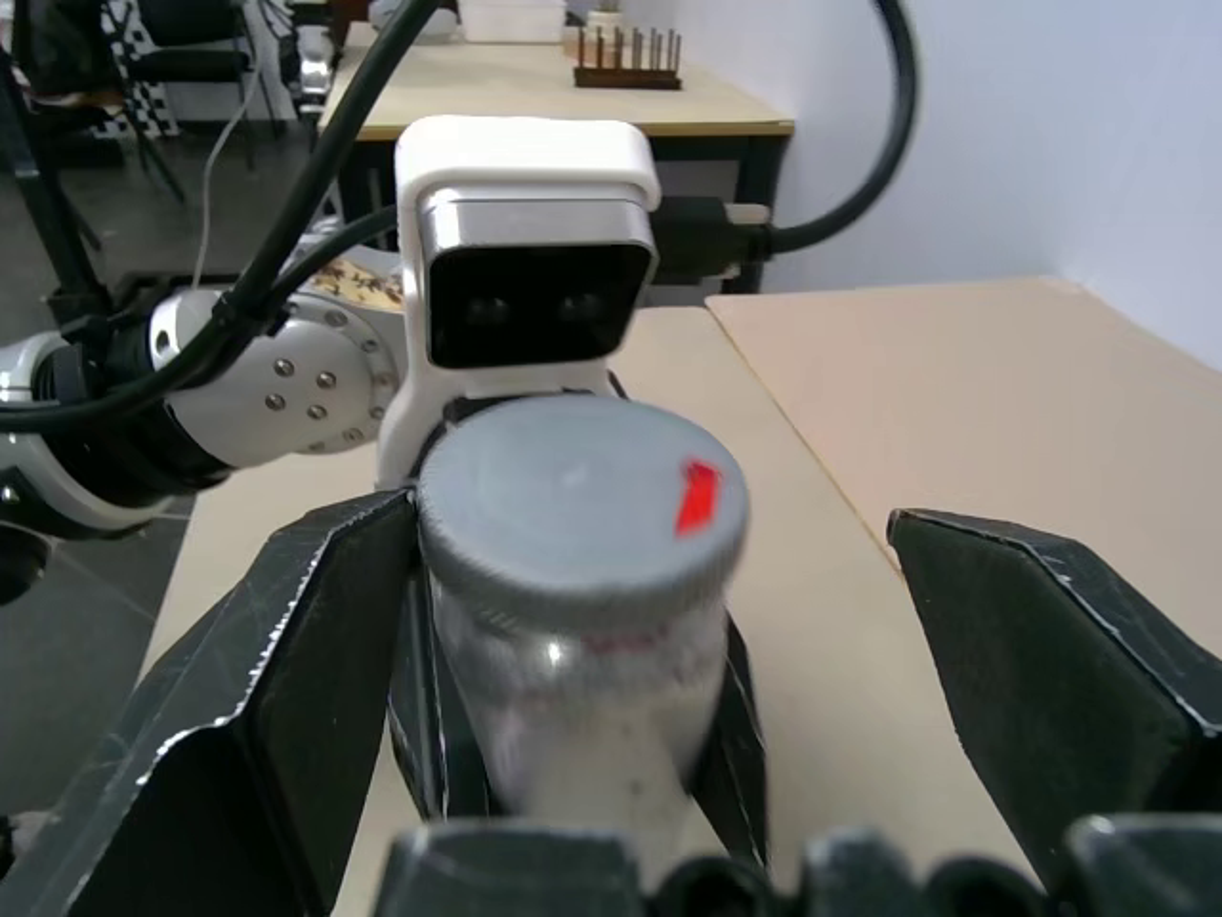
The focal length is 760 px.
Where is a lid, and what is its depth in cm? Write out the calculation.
Position in the image: (579, 514)
Endpoints: (421, 513), (747, 513)
Size in the image = 747 − 421 = 326 px
True size ≈ 4.2 cm
Distance from the camera = focal length × true size ÷ size in the image = 760 × 4.2 ÷ 326 = 9.8 cm
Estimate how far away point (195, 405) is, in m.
0.218
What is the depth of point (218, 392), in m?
0.217
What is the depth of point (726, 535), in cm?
9.3
